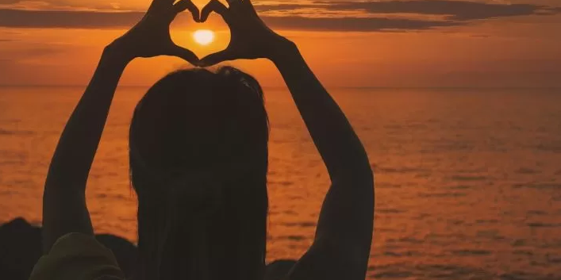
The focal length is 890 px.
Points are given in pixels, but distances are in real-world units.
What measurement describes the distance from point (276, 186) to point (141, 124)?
100 ft

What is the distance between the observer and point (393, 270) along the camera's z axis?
19193 millimetres

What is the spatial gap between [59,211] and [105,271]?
285 mm

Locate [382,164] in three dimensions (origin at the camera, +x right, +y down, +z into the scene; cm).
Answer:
(488, 118, 4260)

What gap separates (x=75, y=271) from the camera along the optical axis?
6.95 ft

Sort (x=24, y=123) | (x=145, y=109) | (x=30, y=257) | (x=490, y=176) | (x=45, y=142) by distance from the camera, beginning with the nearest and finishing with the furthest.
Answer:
(x=145, y=109) < (x=30, y=257) < (x=490, y=176) < (x=45, y=142) < (x=24, y=123)

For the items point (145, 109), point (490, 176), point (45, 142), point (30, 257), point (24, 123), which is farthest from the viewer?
point (24, 123)

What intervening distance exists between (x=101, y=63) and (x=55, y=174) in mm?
327

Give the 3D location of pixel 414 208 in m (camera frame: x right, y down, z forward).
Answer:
(4.25, 2.17, 28.36)

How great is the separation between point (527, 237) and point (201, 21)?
2384 cm

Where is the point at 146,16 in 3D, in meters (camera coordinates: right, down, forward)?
(-0.35, -0.32, 2.31)

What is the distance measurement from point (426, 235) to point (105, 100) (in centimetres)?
2186

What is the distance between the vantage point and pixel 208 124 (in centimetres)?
195

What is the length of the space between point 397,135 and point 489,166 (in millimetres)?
20620

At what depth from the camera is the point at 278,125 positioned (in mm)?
79343

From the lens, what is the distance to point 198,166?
197 cm

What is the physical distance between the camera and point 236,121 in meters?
1.95

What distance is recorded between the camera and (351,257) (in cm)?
213

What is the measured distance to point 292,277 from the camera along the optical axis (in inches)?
81.9

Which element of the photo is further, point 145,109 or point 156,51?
point 156,51

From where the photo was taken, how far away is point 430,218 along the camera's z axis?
26.5 m

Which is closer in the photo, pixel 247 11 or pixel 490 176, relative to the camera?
pixel 247 11

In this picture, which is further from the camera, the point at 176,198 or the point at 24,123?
the point at 24,123
